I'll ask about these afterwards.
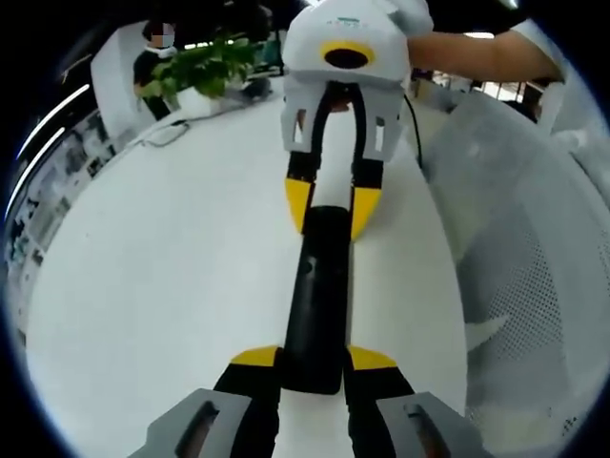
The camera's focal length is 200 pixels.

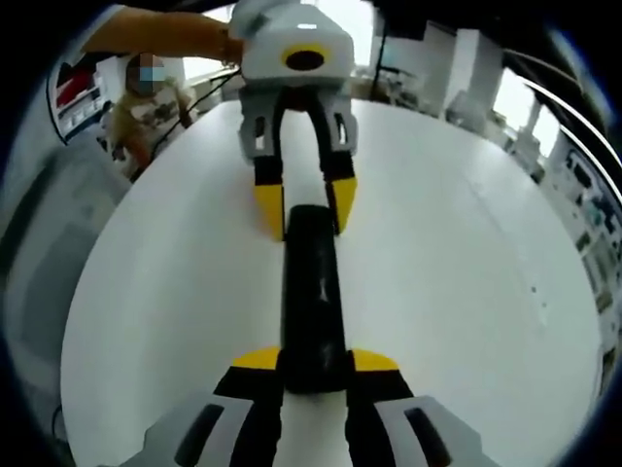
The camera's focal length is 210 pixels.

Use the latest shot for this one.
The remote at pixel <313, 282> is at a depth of one hundred thirty millimetres.
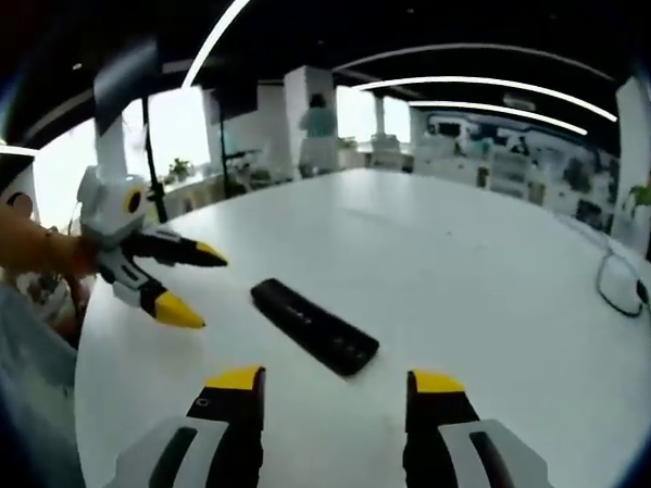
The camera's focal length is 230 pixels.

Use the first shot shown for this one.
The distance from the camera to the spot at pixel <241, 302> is one hundred forty-six millimetres.
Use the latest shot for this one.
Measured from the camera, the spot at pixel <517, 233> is three hundred seventy-eight millimetres away.
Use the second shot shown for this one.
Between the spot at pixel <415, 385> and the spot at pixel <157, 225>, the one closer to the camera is the spot at pixel <415, 385>.
